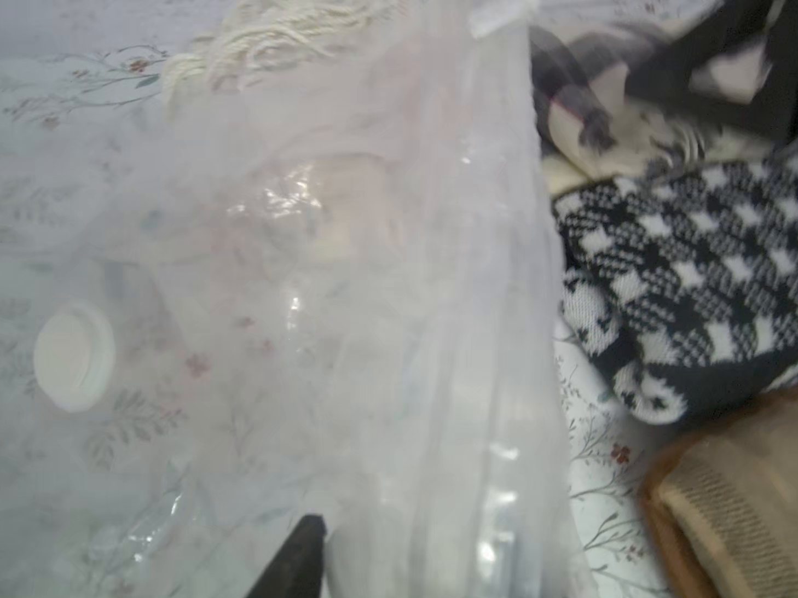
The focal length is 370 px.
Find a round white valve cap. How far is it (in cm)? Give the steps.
Pixel: (74, 354)
Edges: (74, 301), (74, 412)
Span in the image = 412 - 301 = 111 px
Actual span ≈ 7.3 cm
Distance = focal length · actual span / span in the image = 370 · 7.3 / 111 = 24.3 cm
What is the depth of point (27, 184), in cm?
28.8
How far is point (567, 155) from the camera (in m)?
0.299
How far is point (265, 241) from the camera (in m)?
0.280
